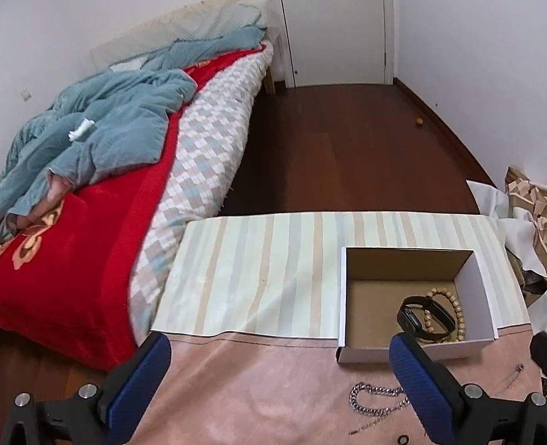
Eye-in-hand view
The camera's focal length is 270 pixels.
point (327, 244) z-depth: 0.40 meters
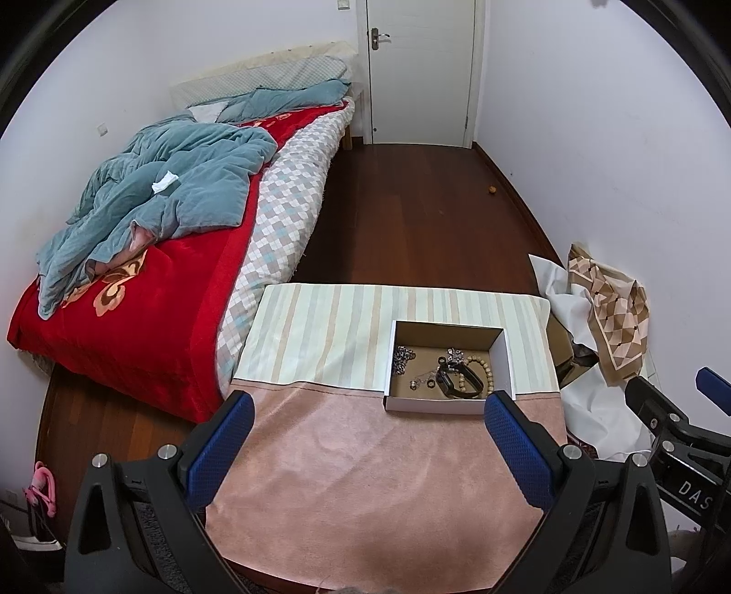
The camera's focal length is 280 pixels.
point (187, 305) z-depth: 0.46 meters
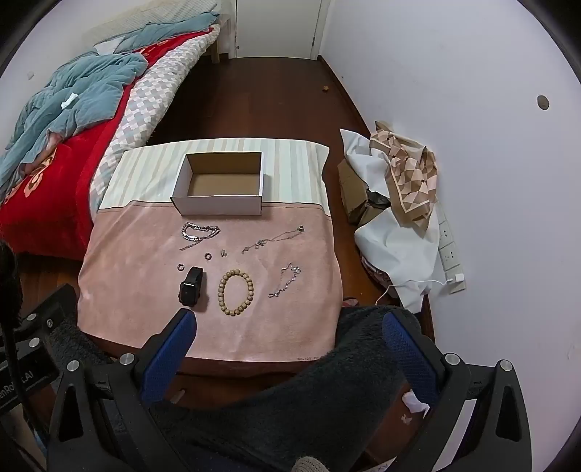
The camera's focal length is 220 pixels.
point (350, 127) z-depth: 1.32 meters
